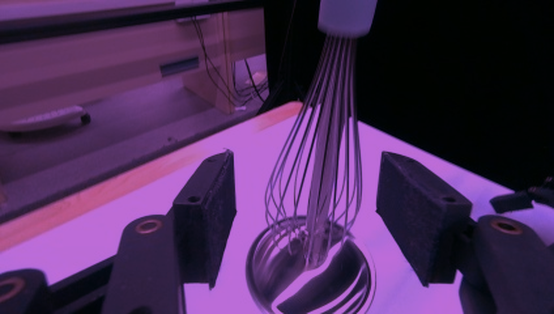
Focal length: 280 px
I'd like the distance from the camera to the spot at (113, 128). About 65.7 inches.
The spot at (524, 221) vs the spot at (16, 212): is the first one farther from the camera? no
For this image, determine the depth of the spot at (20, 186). Depth: 50.5 inches.
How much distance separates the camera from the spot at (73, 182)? Its depth is about 51.5 inches.
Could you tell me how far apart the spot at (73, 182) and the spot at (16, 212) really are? approx 8.9 inches
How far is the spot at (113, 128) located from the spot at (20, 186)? 20.8 inches or so.
